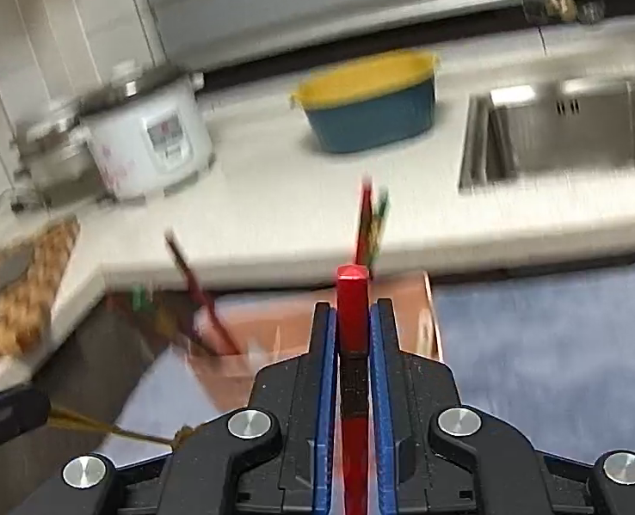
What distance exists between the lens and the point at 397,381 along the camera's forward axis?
9.4 centimetres

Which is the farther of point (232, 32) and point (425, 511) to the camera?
point (232, 32)

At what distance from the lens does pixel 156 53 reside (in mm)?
1254

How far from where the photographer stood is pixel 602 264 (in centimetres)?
55.9

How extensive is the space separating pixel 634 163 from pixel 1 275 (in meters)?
1.235

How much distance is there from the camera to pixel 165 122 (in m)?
0.954

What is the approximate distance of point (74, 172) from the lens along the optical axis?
1.090 meters

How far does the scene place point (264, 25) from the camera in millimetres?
1158

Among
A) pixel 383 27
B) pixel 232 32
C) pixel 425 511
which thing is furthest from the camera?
pixel 232 32

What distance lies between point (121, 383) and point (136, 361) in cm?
5.4

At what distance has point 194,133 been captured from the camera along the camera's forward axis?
39.87 inches

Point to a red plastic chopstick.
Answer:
(353, 471)

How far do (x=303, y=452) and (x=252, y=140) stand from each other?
45.00 inches

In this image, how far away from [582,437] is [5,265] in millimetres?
945

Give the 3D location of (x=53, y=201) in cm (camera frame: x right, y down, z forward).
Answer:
(-63.7, -11.7, 117.2)

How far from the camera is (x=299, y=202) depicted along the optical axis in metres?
0.815

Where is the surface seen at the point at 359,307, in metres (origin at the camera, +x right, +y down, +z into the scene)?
(0.009, 0.011, 0.118)

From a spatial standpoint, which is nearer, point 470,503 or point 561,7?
point 470,503
